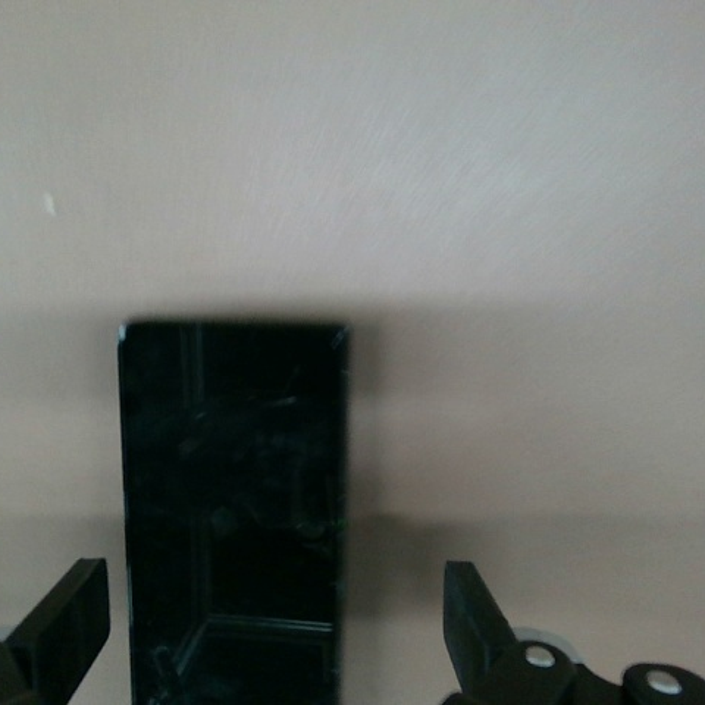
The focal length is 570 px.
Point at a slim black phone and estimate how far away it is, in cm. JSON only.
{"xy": [235, 410], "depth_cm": 16.8}
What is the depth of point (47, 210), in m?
0.17
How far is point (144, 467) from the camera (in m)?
0.17
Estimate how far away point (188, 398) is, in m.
0.17
